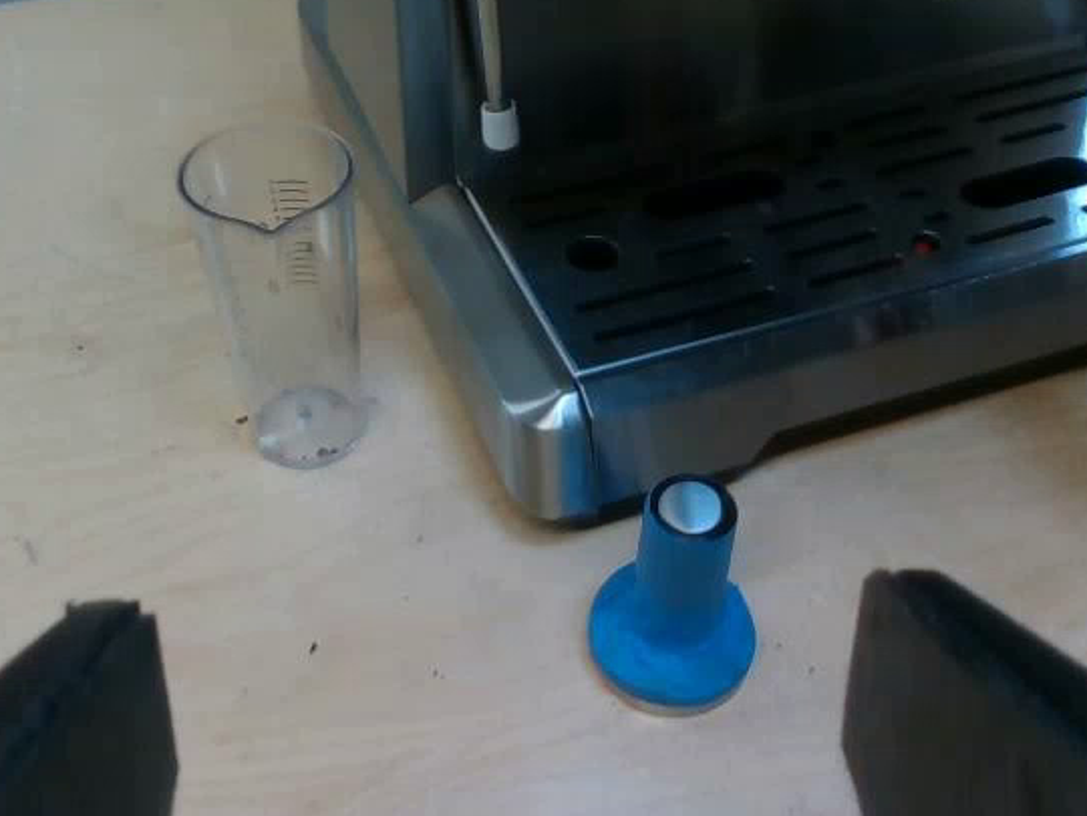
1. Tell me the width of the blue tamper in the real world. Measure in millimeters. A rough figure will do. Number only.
45
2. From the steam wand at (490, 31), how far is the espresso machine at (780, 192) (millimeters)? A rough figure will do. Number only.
130
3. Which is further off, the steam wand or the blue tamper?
steam wand
